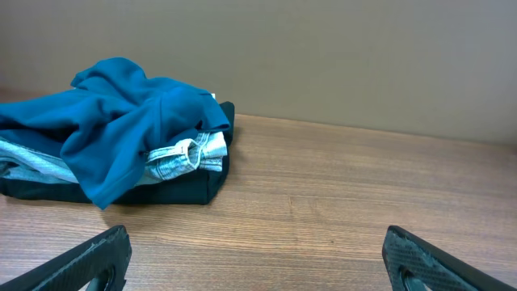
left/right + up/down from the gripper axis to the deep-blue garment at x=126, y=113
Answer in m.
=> It's 0.160 m to the left and 0.031 m down.
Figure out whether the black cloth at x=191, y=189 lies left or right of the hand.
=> I'd say left.
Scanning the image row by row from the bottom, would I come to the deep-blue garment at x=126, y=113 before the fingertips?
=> No.
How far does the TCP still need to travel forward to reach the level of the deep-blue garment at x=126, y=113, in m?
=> Approx. 0.229 m.
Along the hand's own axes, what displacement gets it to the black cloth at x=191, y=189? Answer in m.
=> The TCP reaches the black cloth at x=191, y=189 after a tool-frame translation of 0.087 m to the left, 0.126 m down and 0.207 m forward.
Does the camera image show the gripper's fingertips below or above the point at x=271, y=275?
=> In the camera image, the gripper's fingertips are above the point at x=271, y=275.
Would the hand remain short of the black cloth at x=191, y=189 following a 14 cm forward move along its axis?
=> yes
